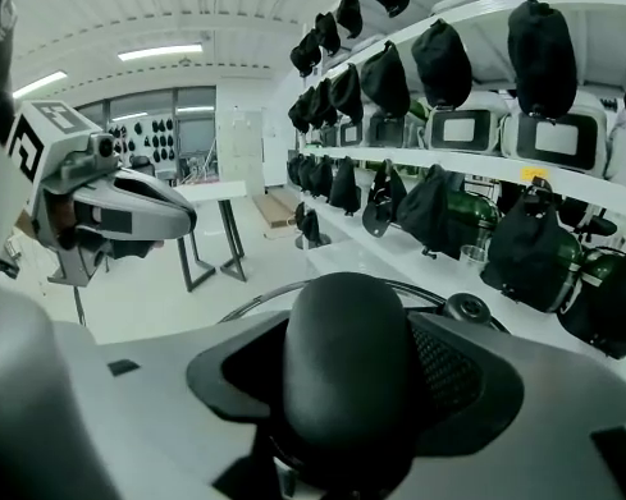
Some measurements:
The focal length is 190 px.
the depth at the spot at (478, 113)?
37.8 centimetres

Let me know the depth of the spot at (421, 117).
58.5 centimetres

Tell me the distance between the camera and the spot at (406, 122).
61.1 centimetres

